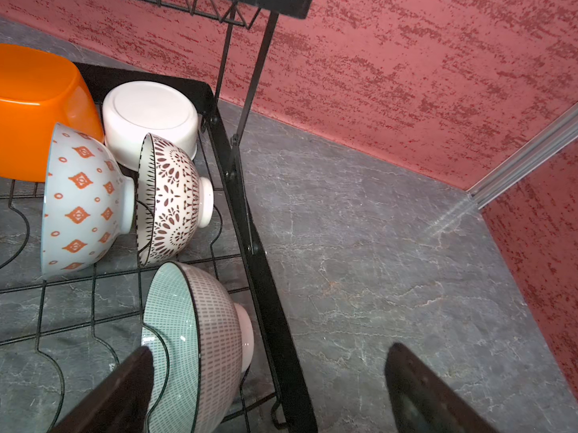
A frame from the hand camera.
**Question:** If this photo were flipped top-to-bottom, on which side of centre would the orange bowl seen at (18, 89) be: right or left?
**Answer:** left

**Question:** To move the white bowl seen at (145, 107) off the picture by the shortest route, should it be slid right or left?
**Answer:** left

